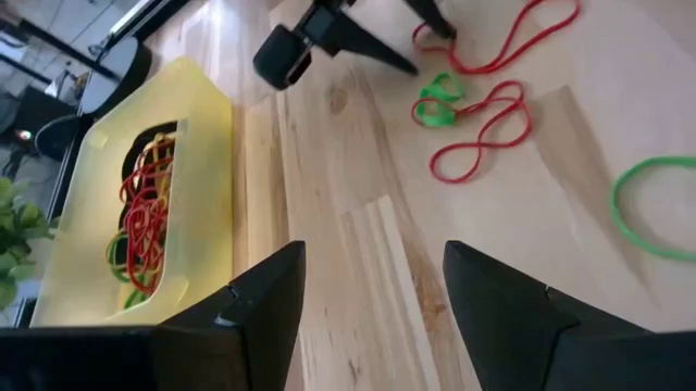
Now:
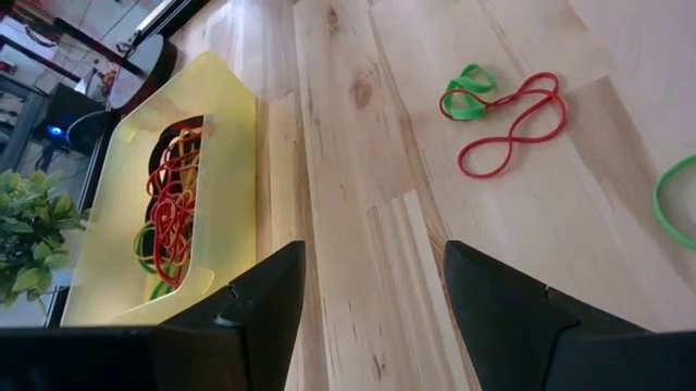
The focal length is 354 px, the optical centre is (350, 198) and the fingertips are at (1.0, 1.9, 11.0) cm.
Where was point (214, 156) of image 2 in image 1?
[189, 162]
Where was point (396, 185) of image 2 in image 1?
[370, 190]
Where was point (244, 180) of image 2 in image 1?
[220, 186]
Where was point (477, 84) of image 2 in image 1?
[448, 93]
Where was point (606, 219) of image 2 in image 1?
[568, 221]
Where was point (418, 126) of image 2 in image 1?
[391, 132]
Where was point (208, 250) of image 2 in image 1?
[182, 257]
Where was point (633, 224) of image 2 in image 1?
[592, 225]
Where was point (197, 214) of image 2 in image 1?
[171, 220]
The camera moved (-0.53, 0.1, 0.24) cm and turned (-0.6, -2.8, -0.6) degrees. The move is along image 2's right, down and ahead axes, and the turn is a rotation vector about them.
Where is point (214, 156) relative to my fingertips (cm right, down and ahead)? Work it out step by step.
Same point in image 1: (189, 162)
Lens distortion: small
With the camera's turn undone = (189, 162) rotated by (0.6, 2.8, 0.6) degrees = (210, 157)
Disparity in x = 210 - 214 = -4 px, too small to triangulate
Depth by eye ≈ 29.2 cm
Right of the camera = (x - centre x) * depth / focal length = (214 - 350) * 29.2 / 354 = -11.2 cm
Down from the camera = (y - centre y) * depth / focal length = (156 - 198) * 29.2 / 354 = -3.5 cm
From the fingertips = (right, down, depth) - fingertips = (-11.2, -3.5, 29.2) - (1.0, 1.9, 11.0) = (-12.2, -5.4, 18.2) cm
Between the fingers? no
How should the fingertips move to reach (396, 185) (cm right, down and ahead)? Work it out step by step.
Same point in image 1: (370, 190)
Lens distortion: small
With the camera's turn undone = (370, 190) rotated by (0.6, 2.8, 0.6) degrees = (388, 187)
Disparity in x = 388 - 396 = -8 px, too small to triangulate
Depth by eye ≈ 24.3 cm
Right of the camera = (x - centre x) * depth / focal length = (396 - 350) * 24.3 / 354 = 3.2 cm
Down from the camera = (y - centre y) * depth / focal length = (185 - 198) * 24.3 / 354 = -0.9 cm
From the fingertips = (right, down, depth) - fingertips = (3.2, -0.9, 24.3) - (1.0, 1.9, 11.0) = (2.2, -2.8, 13.3) cm
Between the fingers? no
